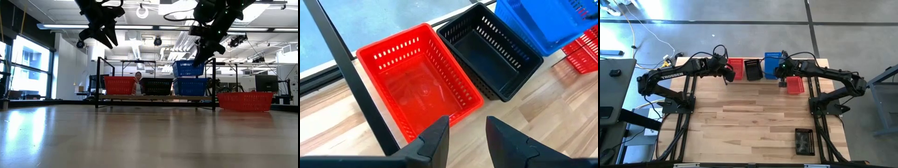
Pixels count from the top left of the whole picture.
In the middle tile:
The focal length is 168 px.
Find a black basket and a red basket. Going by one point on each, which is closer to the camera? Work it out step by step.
Black basket: at (490, 49), depth ≈ 34.5 cm
Red basket: at (415, 82), depth ≈ 28.9 cm
Comparison: 28.9 < 34.5
Closer to the camera: red basket
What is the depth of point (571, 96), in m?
0.412
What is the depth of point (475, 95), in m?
0.242
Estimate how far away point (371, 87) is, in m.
0.283
